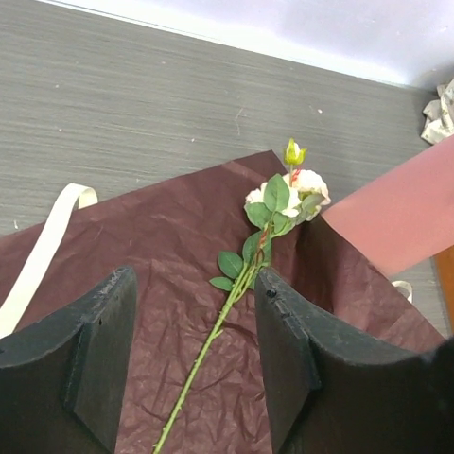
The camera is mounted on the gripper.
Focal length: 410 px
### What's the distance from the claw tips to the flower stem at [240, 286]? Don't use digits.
three hundred seventy-four millimetres

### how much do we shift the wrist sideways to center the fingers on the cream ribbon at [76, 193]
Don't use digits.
left: one hundred forty-six millimetres

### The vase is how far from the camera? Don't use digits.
three hundred ninety millimetres

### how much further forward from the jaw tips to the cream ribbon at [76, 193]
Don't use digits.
two hundred sixty-six millimetres

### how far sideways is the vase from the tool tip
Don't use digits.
right: two hundred thirty-four millimetres

